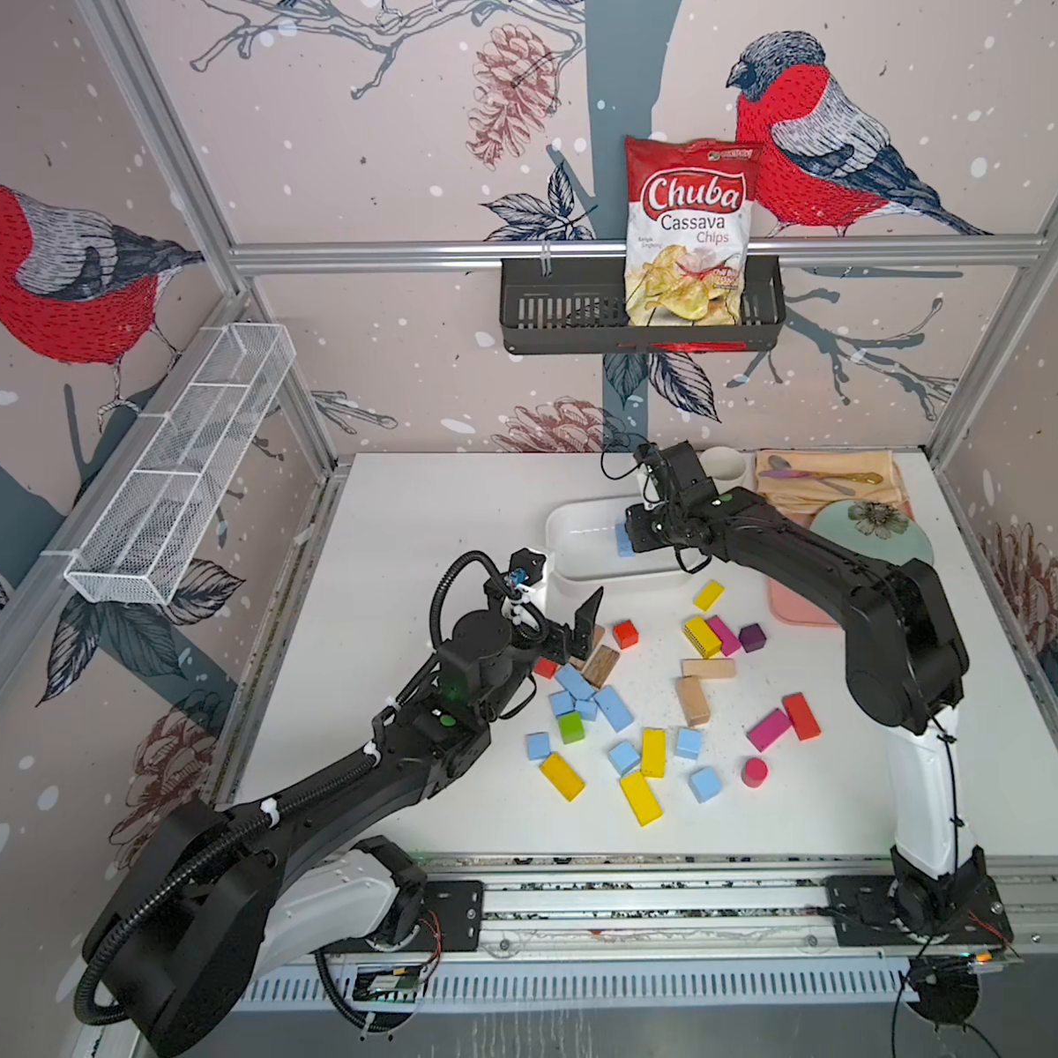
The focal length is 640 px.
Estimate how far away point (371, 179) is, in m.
0.891
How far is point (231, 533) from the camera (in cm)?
97.9
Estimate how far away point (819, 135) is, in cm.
85.5
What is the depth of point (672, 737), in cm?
87.9
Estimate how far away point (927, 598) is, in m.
0.566
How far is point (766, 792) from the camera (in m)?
0.840
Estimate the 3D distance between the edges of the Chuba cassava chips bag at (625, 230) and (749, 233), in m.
0.166
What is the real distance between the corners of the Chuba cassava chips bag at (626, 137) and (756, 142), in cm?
17.1
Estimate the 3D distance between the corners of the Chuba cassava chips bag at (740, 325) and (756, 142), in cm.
23.2
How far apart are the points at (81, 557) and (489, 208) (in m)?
0.662
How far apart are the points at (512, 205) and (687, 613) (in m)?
0.658
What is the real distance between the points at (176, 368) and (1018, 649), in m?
1.301
